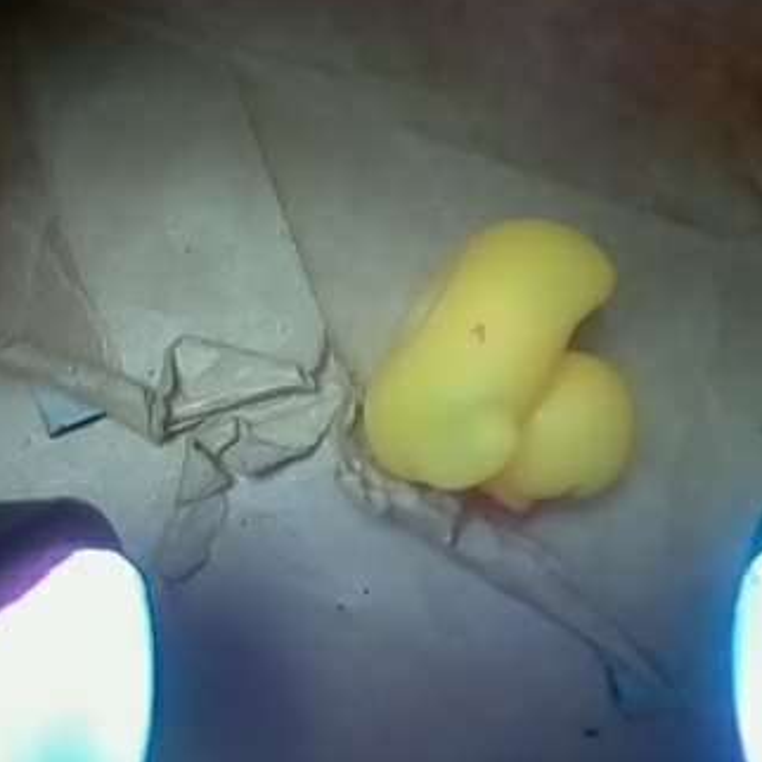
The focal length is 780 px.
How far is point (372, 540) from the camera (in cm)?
9.6
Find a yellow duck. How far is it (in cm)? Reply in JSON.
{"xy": [483, 403], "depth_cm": 7.6}
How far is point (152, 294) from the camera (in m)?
0.104
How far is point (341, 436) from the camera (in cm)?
9.5
